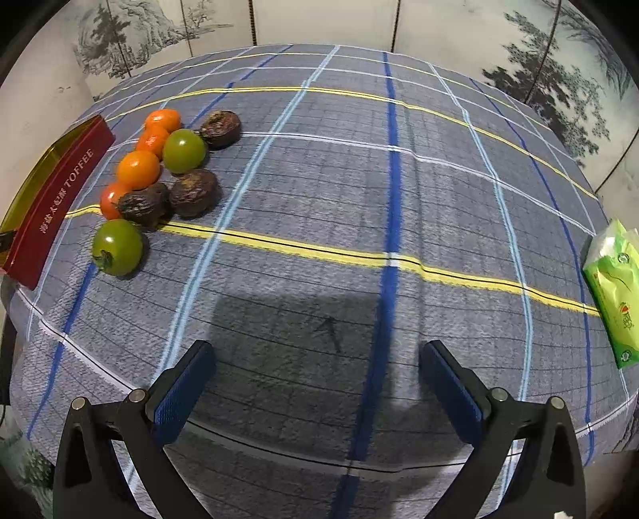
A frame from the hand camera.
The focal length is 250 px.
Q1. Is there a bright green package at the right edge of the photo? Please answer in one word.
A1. Yes

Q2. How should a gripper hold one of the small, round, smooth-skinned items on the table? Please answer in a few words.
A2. Gently, without squeezing hard

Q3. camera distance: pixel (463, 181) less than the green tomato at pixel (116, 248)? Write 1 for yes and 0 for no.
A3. 0

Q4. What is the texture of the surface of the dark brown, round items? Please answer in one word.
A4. Wrinkled

